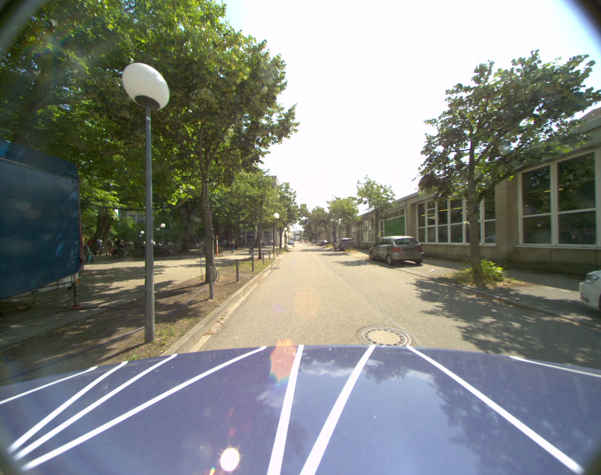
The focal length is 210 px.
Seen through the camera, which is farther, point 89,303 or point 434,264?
point 434,264

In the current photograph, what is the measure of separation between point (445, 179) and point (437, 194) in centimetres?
60

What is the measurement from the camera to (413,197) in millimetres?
15983

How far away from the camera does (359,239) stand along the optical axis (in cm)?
3177

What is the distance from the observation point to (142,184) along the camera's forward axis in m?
2.97

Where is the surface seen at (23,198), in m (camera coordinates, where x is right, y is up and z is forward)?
(-4.71, 0.70, 3.57)

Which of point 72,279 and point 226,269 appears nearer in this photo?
point 72,279

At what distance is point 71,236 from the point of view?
14.0ft

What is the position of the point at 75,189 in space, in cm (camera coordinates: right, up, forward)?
(-468, 105, 437)

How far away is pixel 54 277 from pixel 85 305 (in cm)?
153

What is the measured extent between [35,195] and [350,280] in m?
8.36

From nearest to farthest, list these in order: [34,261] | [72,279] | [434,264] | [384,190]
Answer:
[34,261] → [72,279] → [434,264] → [384,190]

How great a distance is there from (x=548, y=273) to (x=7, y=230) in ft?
47.4

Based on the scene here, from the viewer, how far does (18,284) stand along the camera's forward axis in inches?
137

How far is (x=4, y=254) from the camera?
131 inches

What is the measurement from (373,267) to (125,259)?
18279mm

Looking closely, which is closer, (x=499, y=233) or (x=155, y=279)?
(x=155, y=279)

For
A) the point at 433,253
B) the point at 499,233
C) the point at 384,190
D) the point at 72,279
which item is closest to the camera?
the point at 72,279

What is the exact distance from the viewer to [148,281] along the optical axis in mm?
7945

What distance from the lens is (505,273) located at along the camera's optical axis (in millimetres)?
8155

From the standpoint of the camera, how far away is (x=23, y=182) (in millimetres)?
3565

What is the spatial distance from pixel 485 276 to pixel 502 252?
3910mm

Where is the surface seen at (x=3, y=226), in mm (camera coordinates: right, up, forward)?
(-4685, 206, 3314)
